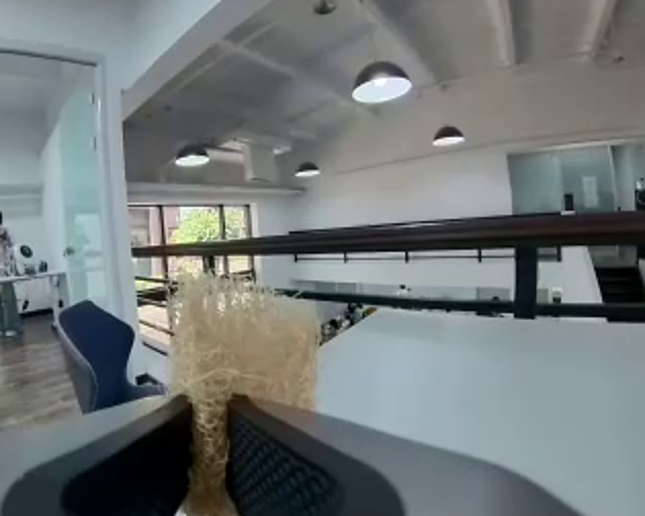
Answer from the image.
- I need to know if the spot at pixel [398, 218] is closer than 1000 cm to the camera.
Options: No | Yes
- Yes
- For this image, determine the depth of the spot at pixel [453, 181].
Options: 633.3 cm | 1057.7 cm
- 633.3 cm
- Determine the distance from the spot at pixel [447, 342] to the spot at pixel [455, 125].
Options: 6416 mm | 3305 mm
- 6416 mm
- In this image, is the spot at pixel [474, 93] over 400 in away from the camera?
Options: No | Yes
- No
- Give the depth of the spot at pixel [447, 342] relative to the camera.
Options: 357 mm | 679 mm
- 679 mm
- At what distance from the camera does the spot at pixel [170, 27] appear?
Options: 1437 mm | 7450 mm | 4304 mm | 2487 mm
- 1437 mm
